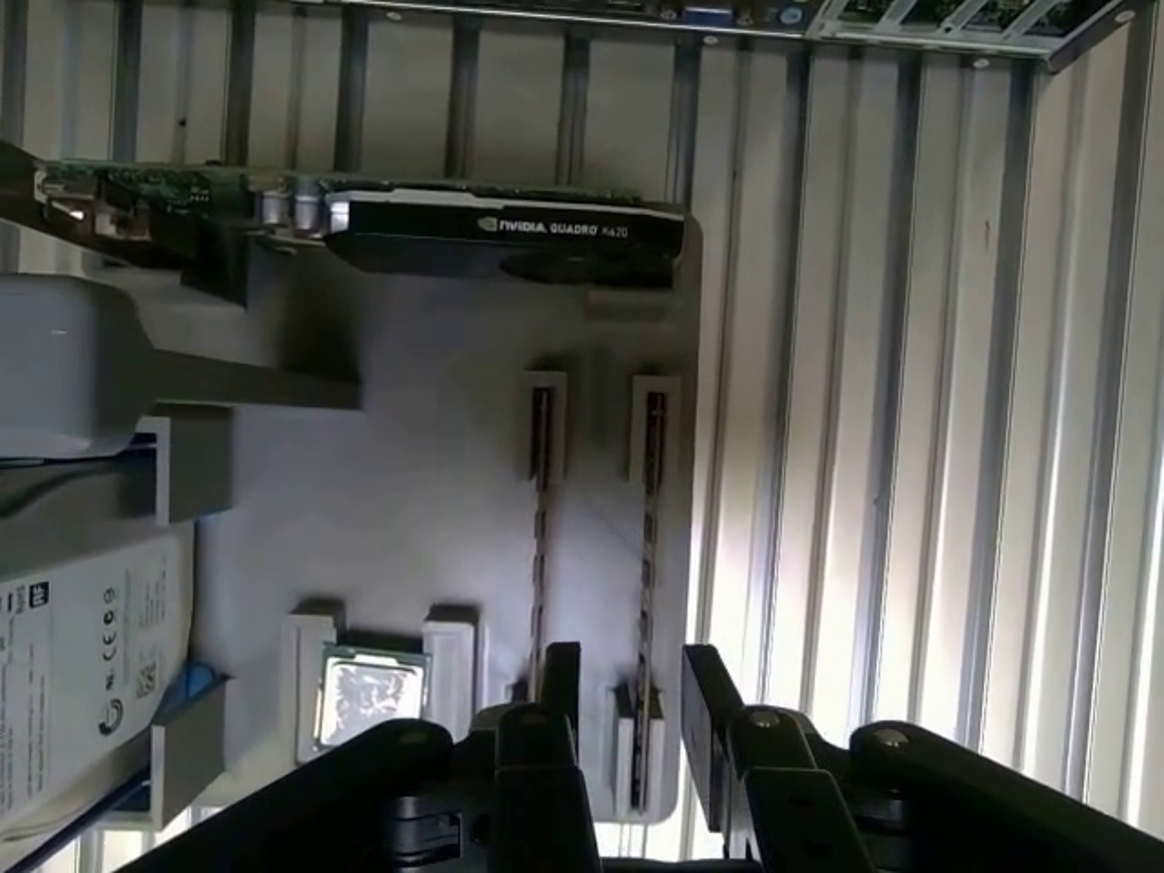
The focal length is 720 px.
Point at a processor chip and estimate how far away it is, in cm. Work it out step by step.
Location: (368, 695)
Endpoints: (321, 696), (422, 707)
Size in the image = √((422 − 321)² + (707 − 696)²) = 102 px
True size ≈ 3.4 cm
Depth = focal length × true size ÷ size in the image = 720 × 3.4 ÷ 102 = 24.0 cm
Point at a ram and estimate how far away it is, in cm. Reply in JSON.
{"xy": [646, 582], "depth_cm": 24.8}
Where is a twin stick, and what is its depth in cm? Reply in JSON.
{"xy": [541, 548], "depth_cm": 24.2}
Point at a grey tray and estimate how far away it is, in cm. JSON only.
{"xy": [439, 457], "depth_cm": 24.7}
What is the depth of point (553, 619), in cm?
25.0
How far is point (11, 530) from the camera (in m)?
0.169
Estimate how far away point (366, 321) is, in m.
0.245
